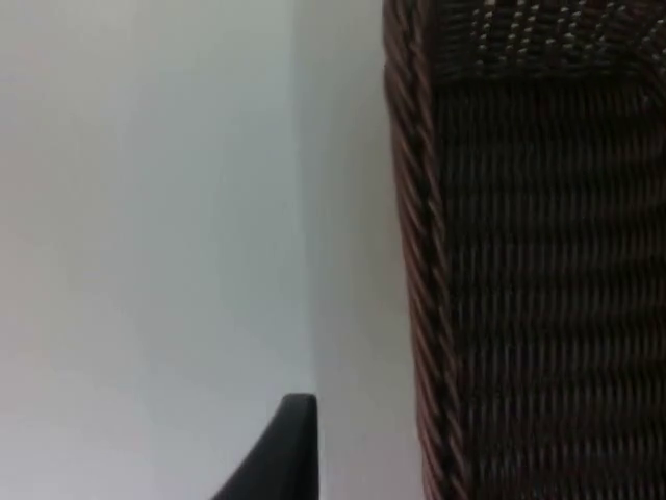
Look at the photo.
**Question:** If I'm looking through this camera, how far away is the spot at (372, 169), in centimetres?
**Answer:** Maybe 30.5cm.

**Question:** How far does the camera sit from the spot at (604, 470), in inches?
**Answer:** Around 11.7in.

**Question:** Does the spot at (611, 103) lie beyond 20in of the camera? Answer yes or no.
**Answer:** no

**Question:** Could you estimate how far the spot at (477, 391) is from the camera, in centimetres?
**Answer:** I'd say 29.0cm.

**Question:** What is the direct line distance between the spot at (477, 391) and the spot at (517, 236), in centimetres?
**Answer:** They're about 7.5cm apart.

